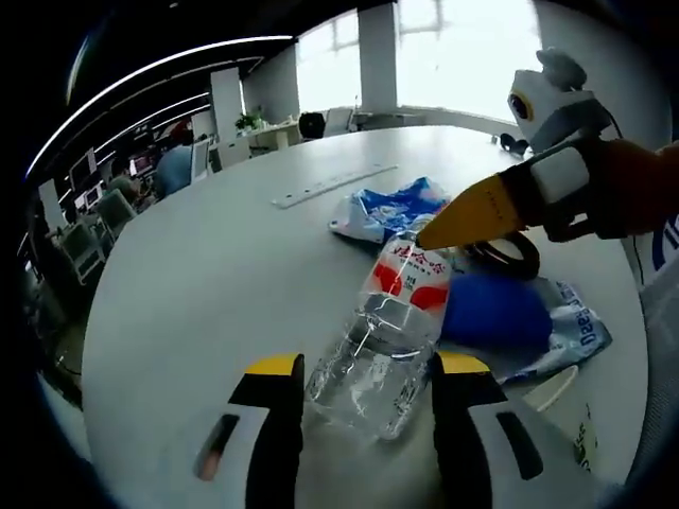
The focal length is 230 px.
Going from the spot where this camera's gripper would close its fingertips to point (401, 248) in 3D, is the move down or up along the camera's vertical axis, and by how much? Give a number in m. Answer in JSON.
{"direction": "up", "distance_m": 0.058}

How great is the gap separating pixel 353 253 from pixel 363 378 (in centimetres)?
15.5

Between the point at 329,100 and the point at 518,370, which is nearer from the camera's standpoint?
the point at 518,370

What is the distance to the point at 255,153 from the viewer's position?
4.007 m

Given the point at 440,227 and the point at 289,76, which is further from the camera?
the point at 289,76

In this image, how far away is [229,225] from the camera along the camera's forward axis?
31.5 centimetres

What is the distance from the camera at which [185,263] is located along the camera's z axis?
0.245 meters

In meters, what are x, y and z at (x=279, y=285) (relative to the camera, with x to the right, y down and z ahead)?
(-0.078, 0.024, 0.207)

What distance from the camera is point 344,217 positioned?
262 mm

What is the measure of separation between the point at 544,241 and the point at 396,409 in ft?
1.010

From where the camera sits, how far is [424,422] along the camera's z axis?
107 millimetres

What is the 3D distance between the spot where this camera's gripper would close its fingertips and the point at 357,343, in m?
0.022

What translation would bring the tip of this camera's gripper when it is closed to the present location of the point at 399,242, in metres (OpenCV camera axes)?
(0.028, -0.062, 0.019)

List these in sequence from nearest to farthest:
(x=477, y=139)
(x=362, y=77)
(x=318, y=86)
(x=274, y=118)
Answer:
(x=477, y=139)
(x=362, y=77)
(x=318, y=86)
(x=274, y=118)

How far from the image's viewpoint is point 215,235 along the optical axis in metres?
0.295

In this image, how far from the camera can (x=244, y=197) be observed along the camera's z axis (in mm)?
405

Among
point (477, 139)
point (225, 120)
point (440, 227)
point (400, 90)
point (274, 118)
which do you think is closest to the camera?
point (440, 227)

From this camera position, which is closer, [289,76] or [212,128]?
[289,76]

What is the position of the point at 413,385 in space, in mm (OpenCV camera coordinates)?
(26, 62, 97)

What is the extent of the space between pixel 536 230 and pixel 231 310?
0.409m

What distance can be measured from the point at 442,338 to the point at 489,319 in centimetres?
4.1

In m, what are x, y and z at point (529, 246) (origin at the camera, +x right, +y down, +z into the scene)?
(0.204, -0.017, 0.214)

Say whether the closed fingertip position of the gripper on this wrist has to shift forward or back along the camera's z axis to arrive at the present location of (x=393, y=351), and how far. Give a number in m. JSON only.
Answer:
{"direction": "back", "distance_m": 0.022}

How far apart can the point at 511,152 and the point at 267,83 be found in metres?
5.644

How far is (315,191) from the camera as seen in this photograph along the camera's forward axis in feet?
1.263

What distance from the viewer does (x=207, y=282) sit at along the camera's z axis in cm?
21.4

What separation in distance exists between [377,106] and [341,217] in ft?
10.129
